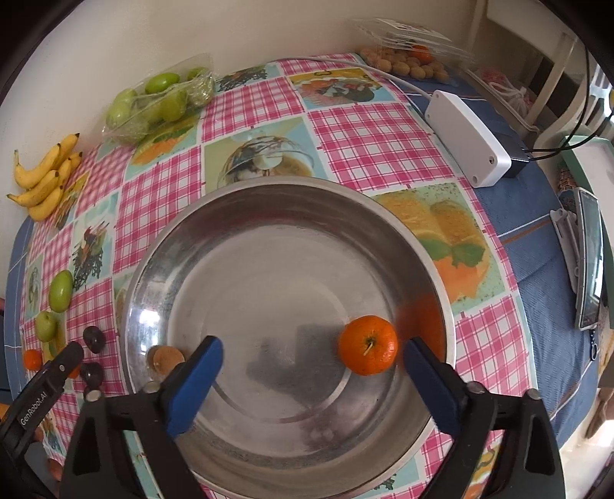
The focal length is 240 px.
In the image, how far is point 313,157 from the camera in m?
0.204

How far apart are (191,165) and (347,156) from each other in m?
0.164

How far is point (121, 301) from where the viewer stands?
176 mm

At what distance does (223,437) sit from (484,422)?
0.569 ft

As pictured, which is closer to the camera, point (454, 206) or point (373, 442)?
point (373, 442)

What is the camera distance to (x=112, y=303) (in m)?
0.176

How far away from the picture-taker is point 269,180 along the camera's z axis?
16.0 cm

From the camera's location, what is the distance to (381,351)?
0.126 metres

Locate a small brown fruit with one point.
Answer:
[166, 357]

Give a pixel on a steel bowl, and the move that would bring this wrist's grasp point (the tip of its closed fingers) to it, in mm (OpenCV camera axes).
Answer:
(161, 276), offset (-119, -32, 30)

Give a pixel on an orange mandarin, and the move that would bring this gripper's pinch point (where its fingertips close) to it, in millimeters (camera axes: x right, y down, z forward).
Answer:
[367, 344], offset (31, 6, -1)

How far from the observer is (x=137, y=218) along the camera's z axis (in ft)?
0.660

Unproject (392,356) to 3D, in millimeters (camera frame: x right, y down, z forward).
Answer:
(48, 51, 127)

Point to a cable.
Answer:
[468,144]

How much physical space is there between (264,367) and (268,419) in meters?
0.041

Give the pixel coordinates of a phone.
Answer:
[589,261]

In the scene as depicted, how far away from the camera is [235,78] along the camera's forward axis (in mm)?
272

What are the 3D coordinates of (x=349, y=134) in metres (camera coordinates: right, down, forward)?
(0.039, -0.140, 0.211)

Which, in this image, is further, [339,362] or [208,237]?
[208,237]

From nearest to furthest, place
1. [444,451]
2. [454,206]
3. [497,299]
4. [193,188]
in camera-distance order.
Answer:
1. [444,451]
2. [497,299]
3. [454,206]
4. [193,188]

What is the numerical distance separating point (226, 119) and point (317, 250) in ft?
0.677

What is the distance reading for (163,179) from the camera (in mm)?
213
